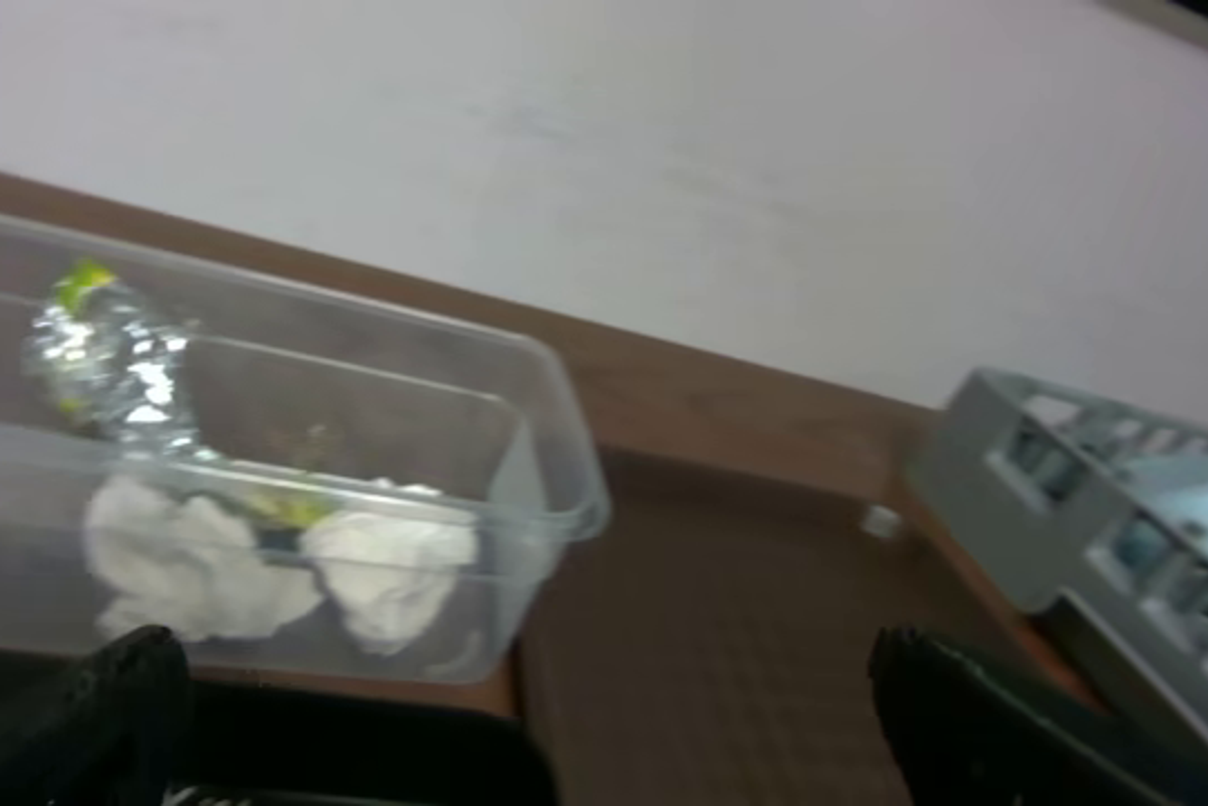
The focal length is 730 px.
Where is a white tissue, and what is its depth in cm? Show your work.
Location: (171, 551)
Edge pixels: (85, 552), (310, 570)
Size in pixels = √((310 − 85)² + (570 − 552)²) = 226 px
True size ≈ 6.9 cm
Distance from the camera = focal length × true size / size in pixels = 730 × 6.9 / 226 = 22.3 cm
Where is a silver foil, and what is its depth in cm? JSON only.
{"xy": [101, 350], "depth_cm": 26.7}
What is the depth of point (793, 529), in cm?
46.0
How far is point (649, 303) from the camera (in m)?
0.65
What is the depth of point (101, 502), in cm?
21.2
